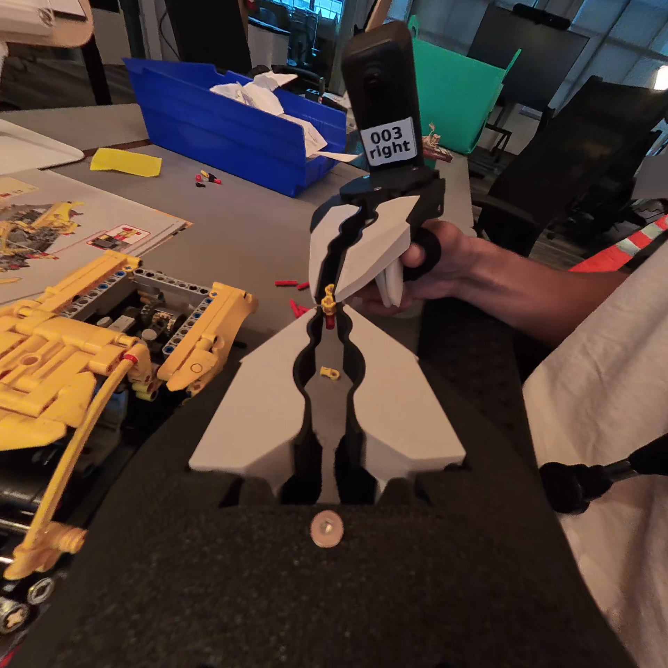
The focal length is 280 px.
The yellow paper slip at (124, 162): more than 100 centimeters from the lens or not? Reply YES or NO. NO
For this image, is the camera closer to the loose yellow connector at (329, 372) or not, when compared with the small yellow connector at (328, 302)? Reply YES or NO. NO
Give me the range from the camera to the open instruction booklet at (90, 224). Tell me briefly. It's 29.0 centimeters away.
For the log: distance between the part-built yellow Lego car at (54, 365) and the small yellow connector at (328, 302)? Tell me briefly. About 12.3 centimeters, straight-line.
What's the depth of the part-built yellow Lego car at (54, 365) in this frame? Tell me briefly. The depth is 12.2 centimeters.
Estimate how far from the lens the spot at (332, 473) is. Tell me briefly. That's 18.4 centimeters.
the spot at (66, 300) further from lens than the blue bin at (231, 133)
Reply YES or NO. NO
